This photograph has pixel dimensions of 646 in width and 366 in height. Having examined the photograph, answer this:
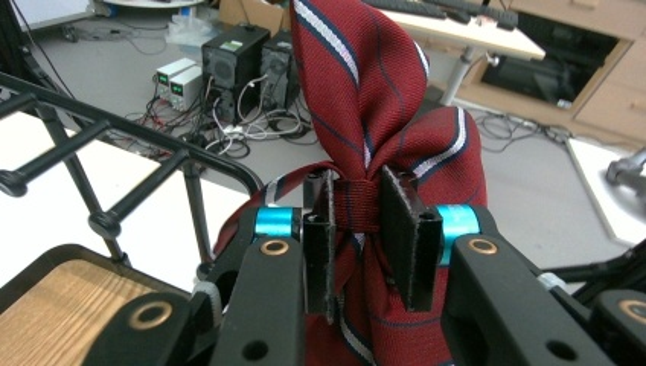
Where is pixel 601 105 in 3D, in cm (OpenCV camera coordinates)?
(170.4, -46.7, 201.7)

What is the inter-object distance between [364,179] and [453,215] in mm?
36

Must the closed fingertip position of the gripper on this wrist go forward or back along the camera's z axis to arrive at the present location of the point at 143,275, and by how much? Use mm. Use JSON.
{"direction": "forward", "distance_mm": 162}

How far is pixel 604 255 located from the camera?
138.9 cm

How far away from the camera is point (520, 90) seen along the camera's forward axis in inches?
85.16

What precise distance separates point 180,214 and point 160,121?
1334mm

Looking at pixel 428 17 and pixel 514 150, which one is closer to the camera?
pixel 428 17

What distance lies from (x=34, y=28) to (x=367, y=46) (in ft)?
7.93

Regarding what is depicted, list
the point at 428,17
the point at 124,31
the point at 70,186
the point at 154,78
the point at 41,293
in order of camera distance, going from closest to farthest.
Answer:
1. the point at 41,293
2. the point at 70,186
3. the point at 428,17
4. the point at 154,78
5. the point at 124,31

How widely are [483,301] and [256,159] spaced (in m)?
1.43

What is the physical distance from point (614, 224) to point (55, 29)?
3185 millimetres

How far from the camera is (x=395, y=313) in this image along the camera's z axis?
97 millimetres

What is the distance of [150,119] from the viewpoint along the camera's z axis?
4.965 feet

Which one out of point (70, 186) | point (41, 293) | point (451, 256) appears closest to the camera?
point (451, 256)

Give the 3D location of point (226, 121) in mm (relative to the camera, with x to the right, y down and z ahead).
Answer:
(-462, -288, 1572)

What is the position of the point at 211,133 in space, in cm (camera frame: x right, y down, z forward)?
(-50.8, -21.9, 149.4)

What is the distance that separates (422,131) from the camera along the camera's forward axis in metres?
0.12

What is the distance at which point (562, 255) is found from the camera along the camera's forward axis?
1351mm

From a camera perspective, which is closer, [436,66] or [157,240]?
[157,240]

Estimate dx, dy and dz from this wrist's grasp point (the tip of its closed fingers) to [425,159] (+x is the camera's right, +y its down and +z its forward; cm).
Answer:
(2.7, -1.5, 0.4)

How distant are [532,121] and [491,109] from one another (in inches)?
10.86

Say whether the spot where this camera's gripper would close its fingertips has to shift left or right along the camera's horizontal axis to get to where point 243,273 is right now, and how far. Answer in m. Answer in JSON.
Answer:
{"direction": "left", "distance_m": 0.024}

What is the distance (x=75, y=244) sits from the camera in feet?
0.92

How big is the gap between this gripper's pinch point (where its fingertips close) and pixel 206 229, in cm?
11.8

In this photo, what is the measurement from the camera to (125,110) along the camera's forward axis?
1556 millimetres

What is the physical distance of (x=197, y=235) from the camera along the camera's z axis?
0.20m

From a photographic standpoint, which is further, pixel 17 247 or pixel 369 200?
pixel 17 247
